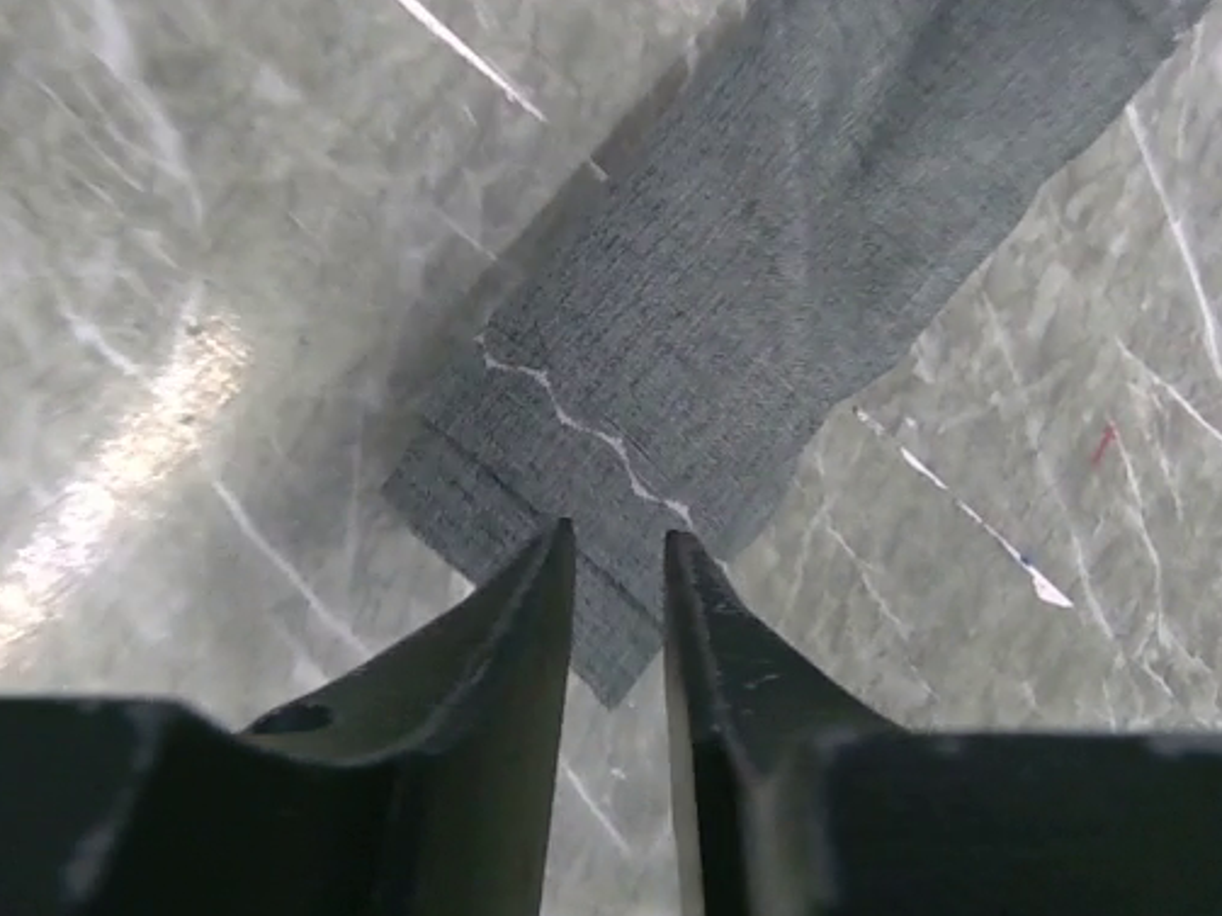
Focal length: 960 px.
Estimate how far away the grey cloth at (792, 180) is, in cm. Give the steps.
Actual size ≈ 8.6 cm
Opposite edges: (686, 90), (940, 305)
Size in pixels = sqrt((940 - 686)^2 + (305 - 90)^2) = 333 px
Depth = focal length * actual size / size in pixels = 960 * 8.6 / 333 = 24.8 cm
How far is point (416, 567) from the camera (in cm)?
24.3
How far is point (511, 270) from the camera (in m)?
0.244
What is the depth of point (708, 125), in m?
0.230
